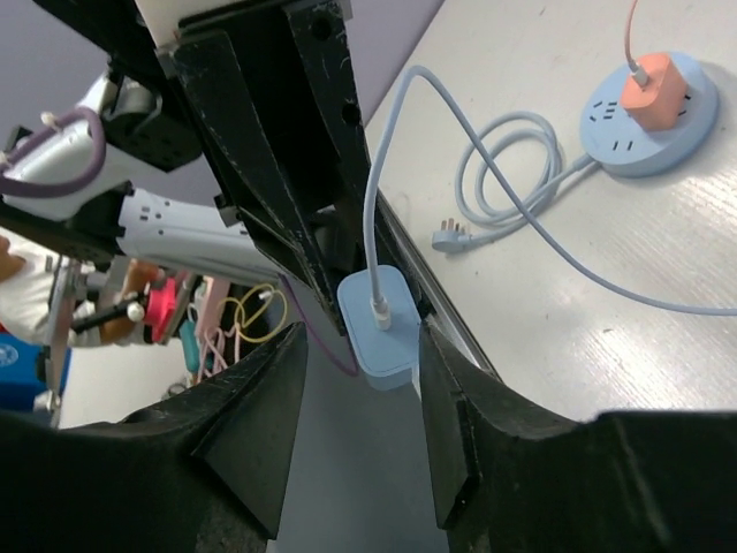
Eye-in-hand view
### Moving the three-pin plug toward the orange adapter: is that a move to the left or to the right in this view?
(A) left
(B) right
B

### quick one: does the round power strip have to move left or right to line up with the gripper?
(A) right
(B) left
B

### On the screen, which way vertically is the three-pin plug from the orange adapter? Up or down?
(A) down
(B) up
A

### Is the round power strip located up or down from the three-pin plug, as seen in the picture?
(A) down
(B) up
B

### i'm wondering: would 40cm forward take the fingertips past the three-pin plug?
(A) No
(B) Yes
B

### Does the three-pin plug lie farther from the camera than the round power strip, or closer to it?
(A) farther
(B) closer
A

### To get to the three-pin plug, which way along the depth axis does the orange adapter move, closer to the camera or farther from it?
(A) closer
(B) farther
B

